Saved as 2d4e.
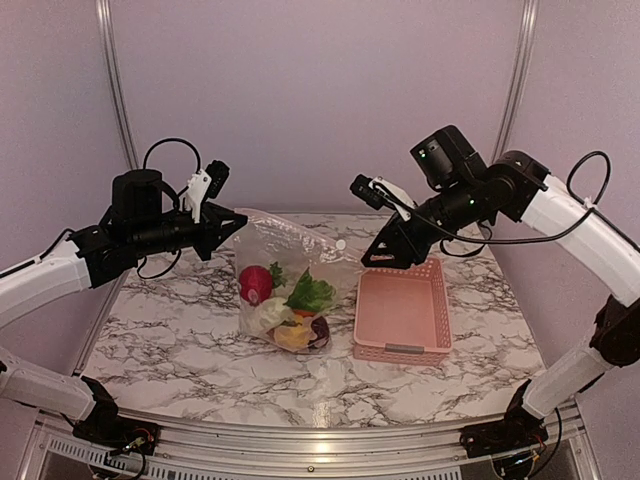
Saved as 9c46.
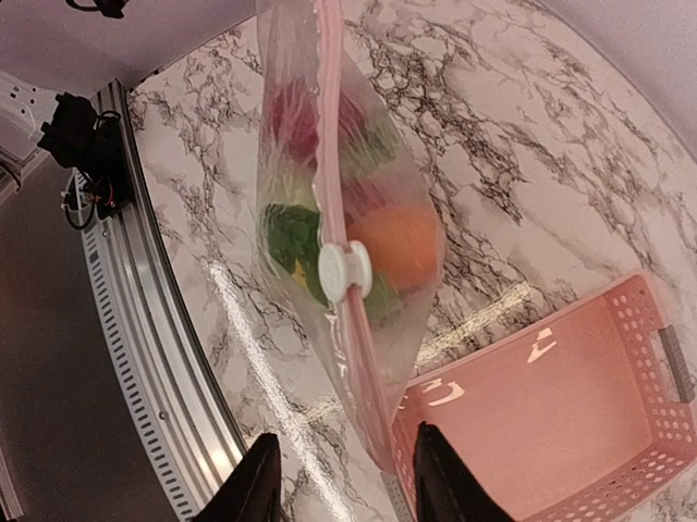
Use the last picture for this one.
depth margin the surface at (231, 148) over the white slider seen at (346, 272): 39.0 centimetres
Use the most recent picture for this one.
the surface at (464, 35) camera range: 47.3 centimetres
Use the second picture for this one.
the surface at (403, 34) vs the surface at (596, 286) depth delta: 14.1 centimetres
